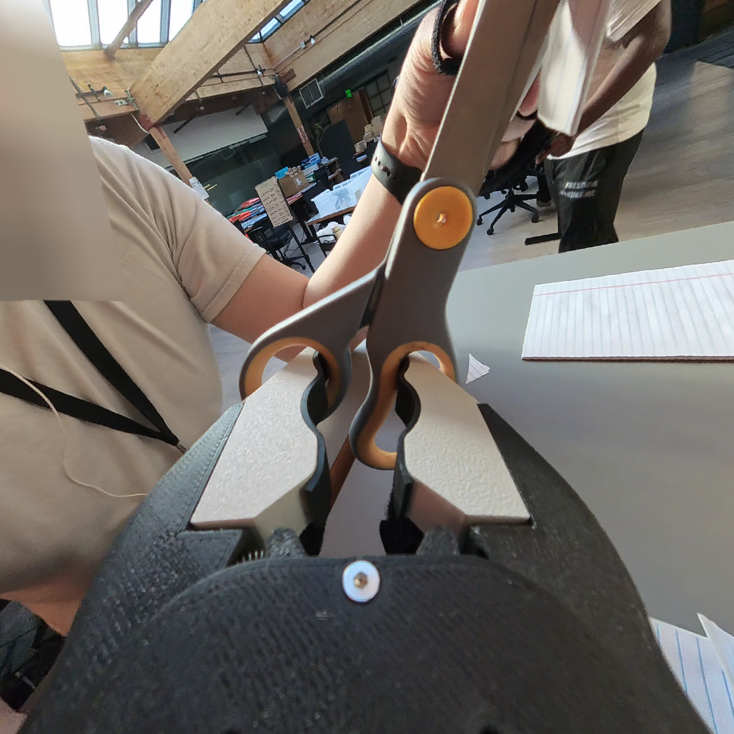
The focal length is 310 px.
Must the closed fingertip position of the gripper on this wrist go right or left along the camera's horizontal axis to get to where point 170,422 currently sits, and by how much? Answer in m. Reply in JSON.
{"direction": "left", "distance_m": 0.217}

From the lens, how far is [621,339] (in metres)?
0.259

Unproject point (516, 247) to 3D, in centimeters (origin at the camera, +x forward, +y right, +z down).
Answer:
(262.3, 127.5, -102.1)

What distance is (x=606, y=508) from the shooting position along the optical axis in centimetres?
17.8

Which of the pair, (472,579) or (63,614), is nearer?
(472,579)

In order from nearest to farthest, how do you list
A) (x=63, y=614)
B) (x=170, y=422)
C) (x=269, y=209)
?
(x=170, y=422) < (x=63, y=614) < (x=269, y=209)

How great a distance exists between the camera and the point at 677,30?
4.974m

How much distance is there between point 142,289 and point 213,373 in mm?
127

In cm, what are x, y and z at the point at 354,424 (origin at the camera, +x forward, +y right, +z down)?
(12.7, -0.5, 2.4)

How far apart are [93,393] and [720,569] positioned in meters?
0.438

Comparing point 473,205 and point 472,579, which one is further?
point 473,205

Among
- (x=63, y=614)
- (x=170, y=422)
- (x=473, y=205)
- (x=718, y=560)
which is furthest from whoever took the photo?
(x=63, y=614)

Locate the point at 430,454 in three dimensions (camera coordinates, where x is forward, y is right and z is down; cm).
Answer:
(7.7, 1.6, 2.2)

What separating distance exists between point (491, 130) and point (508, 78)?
0.037 ft

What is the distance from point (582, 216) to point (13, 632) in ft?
9.762

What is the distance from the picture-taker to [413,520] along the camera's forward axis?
7.7cm

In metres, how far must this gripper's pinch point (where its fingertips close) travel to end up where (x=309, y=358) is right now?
0.044

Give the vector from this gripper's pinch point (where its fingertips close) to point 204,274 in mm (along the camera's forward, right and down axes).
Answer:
(171, -169, -84)

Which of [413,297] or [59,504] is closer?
[413,297]

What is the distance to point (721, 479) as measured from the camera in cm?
16.8

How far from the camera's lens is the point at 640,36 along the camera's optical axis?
800mm

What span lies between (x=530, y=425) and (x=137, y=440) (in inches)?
14.45

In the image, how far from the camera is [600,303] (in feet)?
0.980

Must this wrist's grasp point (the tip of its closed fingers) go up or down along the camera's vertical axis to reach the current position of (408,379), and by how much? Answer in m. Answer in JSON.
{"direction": "down", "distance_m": 0.017}

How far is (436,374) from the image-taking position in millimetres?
107

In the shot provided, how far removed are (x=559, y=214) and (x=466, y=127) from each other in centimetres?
159.7

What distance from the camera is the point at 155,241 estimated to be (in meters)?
0.299
